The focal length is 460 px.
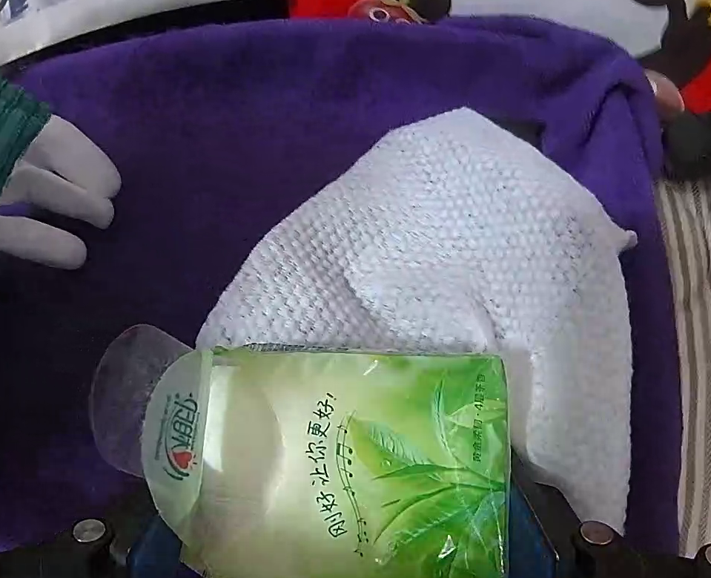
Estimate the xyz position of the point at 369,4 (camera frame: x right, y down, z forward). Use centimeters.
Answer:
(0.6, -11.6, 16.0)

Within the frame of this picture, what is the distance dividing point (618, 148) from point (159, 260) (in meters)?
0.16

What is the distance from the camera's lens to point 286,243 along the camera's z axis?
0.454 feet

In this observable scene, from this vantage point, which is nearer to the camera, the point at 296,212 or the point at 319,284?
the point at 319,284

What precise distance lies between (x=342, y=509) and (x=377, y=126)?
0.453 feet

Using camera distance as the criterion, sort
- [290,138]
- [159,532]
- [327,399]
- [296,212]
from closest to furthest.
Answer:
[159,532] → [327,399] → [296,212] → [290,138]

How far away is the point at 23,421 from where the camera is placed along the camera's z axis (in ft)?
0.43

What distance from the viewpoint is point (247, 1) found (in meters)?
0.17

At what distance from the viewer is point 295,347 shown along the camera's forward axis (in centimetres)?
11.7

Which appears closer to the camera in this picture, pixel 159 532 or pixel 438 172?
pixel 159 532

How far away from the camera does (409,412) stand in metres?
0.10

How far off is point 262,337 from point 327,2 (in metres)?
0.14

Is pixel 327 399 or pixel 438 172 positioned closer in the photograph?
pixel 327 399

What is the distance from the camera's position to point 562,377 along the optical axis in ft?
0.33

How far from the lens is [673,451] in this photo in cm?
8.5

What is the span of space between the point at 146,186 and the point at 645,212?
7.15 inches

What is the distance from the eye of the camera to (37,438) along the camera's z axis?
129 mm

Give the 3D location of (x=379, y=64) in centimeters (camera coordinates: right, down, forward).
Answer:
(1.0, -8.8, 16.4)

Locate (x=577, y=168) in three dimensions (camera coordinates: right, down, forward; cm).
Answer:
(7.9, -4.4, 14.5)

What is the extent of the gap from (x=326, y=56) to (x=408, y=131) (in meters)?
0.05

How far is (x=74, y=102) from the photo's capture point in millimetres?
186

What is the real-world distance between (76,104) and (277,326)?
17.2 centimetres

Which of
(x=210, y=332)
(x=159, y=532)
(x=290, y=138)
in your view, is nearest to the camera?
(x=159, y=532)
